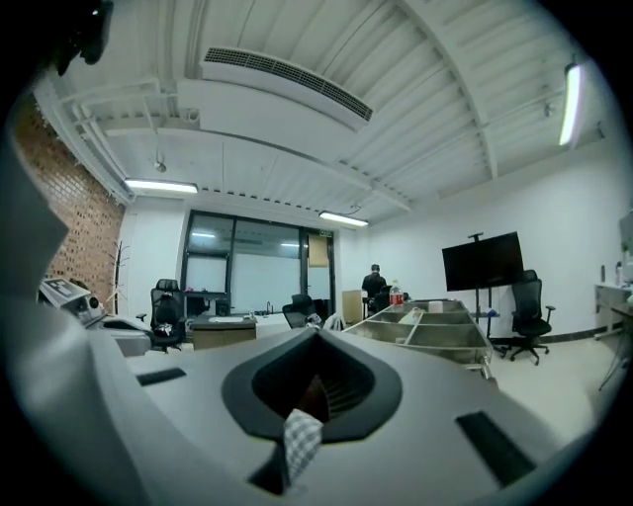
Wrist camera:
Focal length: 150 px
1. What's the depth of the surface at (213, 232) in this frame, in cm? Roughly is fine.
286 centimetres
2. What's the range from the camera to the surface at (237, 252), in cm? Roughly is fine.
305 centimetres
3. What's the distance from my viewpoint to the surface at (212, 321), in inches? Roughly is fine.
62 inches
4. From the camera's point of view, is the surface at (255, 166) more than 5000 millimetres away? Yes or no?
no
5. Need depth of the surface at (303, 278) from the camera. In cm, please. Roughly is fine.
364 centimetres
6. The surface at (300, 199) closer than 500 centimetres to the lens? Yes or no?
yes
